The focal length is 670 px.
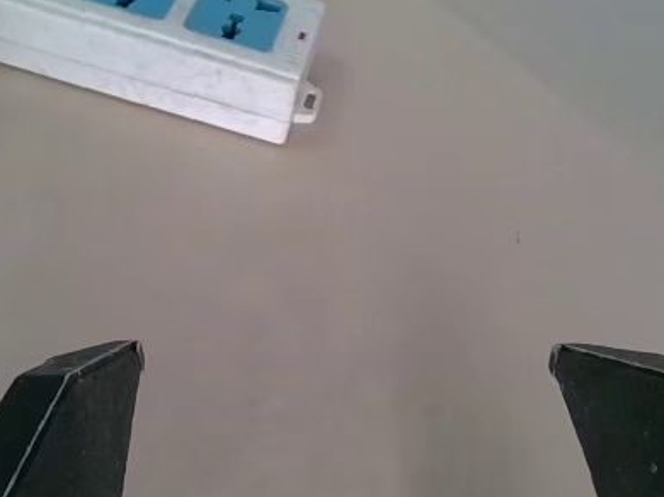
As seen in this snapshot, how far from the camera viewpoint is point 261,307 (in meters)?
0.237

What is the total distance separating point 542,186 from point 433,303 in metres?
0.093

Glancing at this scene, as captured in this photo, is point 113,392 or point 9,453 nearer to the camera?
point 9,453

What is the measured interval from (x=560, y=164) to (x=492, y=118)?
1.52 inches

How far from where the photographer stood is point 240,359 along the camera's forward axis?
0.731 feet

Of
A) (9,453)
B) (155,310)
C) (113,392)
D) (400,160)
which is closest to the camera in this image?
(9,453)

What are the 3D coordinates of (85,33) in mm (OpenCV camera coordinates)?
(-92, -80, 250)

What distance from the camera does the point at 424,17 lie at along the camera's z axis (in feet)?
1.196

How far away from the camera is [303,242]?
0.259m

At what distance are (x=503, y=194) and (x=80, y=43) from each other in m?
0.185

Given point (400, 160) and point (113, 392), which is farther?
point (400, 160)

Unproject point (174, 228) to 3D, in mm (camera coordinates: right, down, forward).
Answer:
(-58, -7, 246)

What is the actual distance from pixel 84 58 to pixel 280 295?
0.120m

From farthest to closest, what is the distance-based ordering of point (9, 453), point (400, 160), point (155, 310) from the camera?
1. point (400, 160)
2. point (155, 310)
3. point (9, 453)

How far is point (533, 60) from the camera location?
14.51 inches

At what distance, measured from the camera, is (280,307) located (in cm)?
23.9

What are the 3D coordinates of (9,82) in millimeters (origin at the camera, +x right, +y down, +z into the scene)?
(-129, -66, 265)

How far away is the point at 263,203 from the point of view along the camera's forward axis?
0.264m

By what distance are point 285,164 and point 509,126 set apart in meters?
0.118

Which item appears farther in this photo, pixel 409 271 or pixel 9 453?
pixel 409 271

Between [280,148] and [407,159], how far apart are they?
5.7 centimetres

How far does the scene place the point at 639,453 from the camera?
8.2cm

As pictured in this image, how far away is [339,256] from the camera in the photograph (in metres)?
0.259
